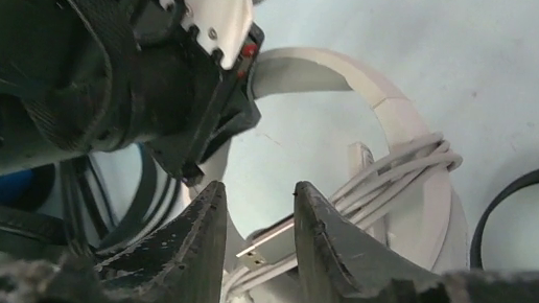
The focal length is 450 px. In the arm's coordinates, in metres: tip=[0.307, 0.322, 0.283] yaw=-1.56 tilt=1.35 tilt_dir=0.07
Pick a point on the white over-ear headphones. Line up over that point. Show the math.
White over-ear headphones: at (291, 69)
Where the gripper would land: (347, 294)
Offset right in the image ≈ -0.002 m
Offset up in the image ≈ 0.102 m
Image right, in the arm's axes = (cos(yaw), sin(yaw)) = (cos(-1.56), sin(-1.56)) = (0.011, -1.000)
Image up, in the arm's axes = (-sin(yaw), cos(yaw)) = (1.000, 0.011)
Move = offset right × image right + offset up × image up = -0.002 × (0.011, -1.000) + 0.102 × (1.000, 0.011) = (0.102, 0.003) m
Target = tip + move = (0.307, 0.322) + (0.102, 0.003) = (0.409, 0.325) m
Length of the move = √(0.102² + 0.003²) = 0.102 m
Already lined up (within 0.02 m)? 0.102 ≥ 0.02, so no
